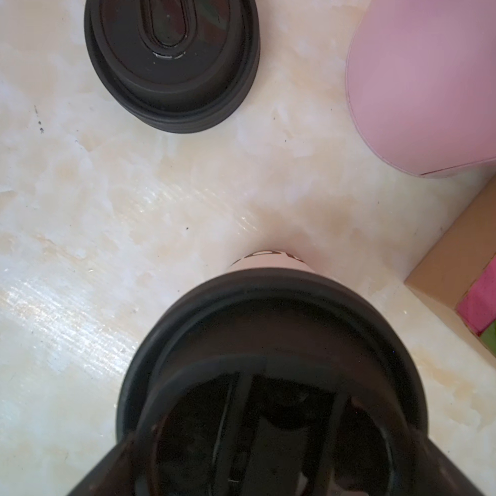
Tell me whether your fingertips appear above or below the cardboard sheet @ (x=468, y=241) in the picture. below
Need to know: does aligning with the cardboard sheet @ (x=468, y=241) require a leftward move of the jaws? no
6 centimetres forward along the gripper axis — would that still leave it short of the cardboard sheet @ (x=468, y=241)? yes
